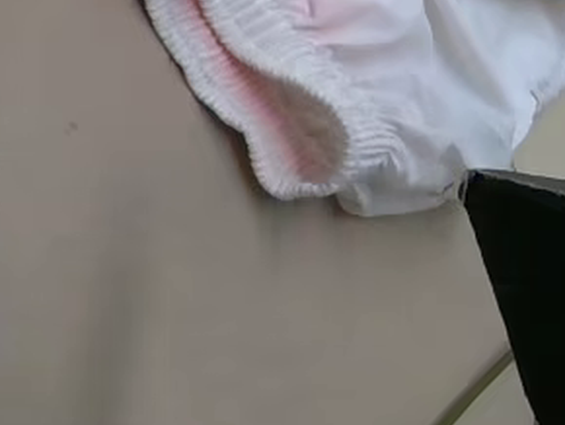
Input: Length of the straight line joining point (301, 10) and point (497, 145), in cm? Roughly is fine.
Output: 10 cm.
Input: Tell me how far into the scene point (466, 61) sits, measured from the camera. [cm] Roughly is fine.
Output: 33 cm.
Input: What is the distance between point (209, 51) and point (466, 61), measured point to point, in cm? Roughly is fine.
Output: 14 cm.
Input: Depth-wise, which is further back, point (497, 145) or point (322, 38)?
Output: Point (497, 145).
Input: How far does the camera sit from point (273, 193), in cm? Roughly is fine.
Output: 24 cm.
